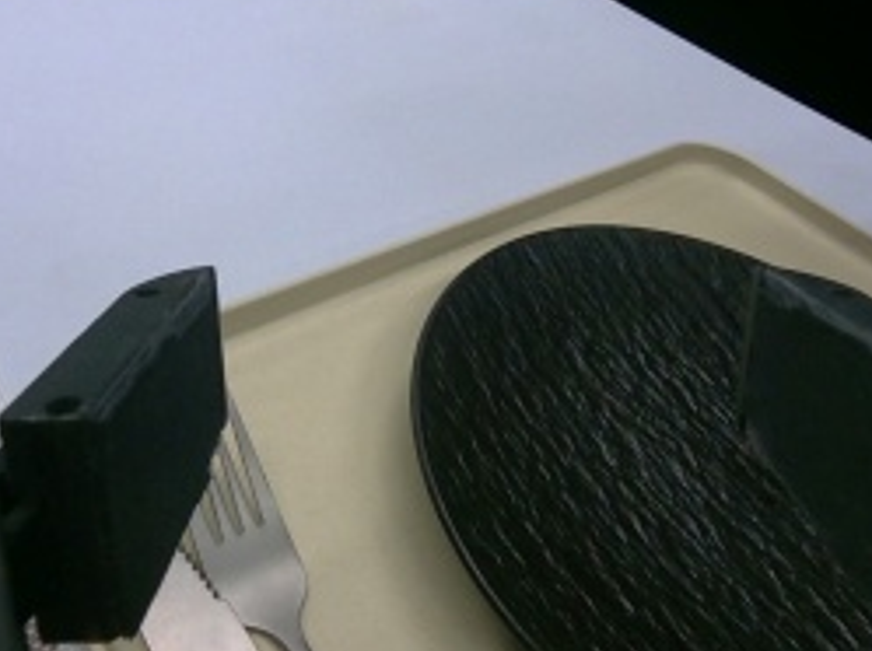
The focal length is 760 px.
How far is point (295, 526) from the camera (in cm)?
21.0
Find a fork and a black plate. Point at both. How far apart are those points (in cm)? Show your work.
Fork: at (236, 530), depth ≈ 20.5 cm
Black plate: at (653, 568), depth ≈ 21.5 cm
Gap in the image plane ≈ 11.7 cm
Depth gap = 21.5 - 20.5 = 1.0 cm
Distance = √(gap in the image plane² + depth gap²) = √(11.7² + 1.0²) = 11.7 cm
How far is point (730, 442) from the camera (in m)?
0.26
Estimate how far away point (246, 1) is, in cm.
48.4
